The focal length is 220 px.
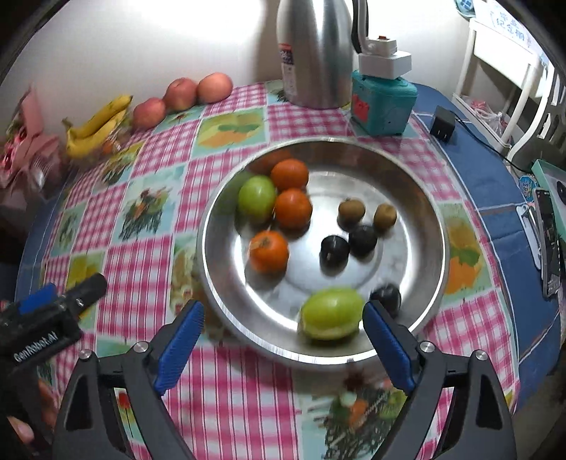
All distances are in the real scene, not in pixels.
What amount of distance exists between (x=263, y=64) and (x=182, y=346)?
1.705 feet

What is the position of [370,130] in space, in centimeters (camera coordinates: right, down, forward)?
(12.9, -16.4, 26.6)

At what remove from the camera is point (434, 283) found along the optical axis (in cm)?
15.1

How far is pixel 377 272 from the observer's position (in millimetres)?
190

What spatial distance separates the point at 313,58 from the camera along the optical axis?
0.775 feet

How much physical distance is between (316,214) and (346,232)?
37 millimetres

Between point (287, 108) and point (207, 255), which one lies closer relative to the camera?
point (207, 255)

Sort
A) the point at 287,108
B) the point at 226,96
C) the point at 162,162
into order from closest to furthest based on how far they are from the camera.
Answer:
the point at 162,162, the point at 287,108, the point at 226,96

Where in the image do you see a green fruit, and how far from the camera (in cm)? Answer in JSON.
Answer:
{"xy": [256, 199], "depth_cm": 20.1}

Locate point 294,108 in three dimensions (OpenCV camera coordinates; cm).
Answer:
(2.2, -23.1, 32.1)

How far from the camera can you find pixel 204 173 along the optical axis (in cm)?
27.1

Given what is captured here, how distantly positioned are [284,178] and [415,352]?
0.192m

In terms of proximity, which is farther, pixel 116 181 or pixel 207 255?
pixel 116 181

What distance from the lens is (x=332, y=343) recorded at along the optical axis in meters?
0.161

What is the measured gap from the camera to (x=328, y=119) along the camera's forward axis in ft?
0.982

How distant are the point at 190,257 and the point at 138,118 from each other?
370mm

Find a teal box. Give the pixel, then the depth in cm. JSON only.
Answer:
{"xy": [382, 103], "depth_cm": 21.6}

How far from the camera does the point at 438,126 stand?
0.249m

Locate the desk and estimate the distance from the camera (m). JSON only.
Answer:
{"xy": [219, 396], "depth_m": 0.151}

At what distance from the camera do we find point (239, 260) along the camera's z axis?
0.207m
